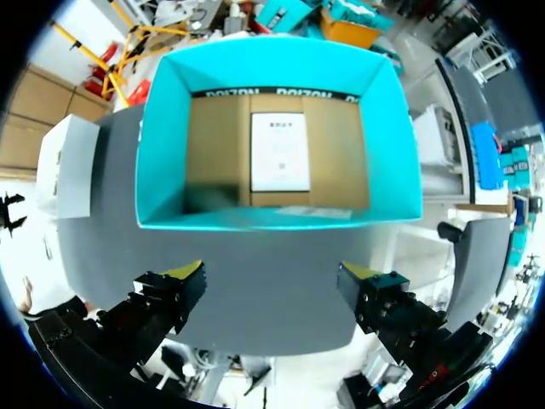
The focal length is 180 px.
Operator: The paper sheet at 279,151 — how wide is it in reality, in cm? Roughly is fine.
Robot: about 11 cm
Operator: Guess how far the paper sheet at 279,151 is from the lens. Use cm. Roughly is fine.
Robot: about 35 cm
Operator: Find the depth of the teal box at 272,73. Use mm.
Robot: about 280 mm
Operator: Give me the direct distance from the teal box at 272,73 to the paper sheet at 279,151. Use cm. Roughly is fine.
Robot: about 16 cm
